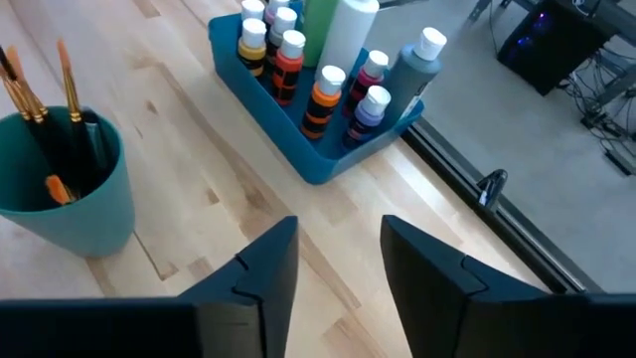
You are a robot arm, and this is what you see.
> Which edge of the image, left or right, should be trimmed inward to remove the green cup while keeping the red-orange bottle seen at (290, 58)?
left
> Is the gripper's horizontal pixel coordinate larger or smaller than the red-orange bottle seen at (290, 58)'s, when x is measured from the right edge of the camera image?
smaller
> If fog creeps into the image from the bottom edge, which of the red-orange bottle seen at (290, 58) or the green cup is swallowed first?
the green cup
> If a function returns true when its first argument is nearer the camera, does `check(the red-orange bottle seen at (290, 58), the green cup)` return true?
no
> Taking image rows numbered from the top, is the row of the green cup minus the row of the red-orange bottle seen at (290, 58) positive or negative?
positive
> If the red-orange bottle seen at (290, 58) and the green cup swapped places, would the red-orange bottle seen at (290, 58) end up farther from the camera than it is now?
no
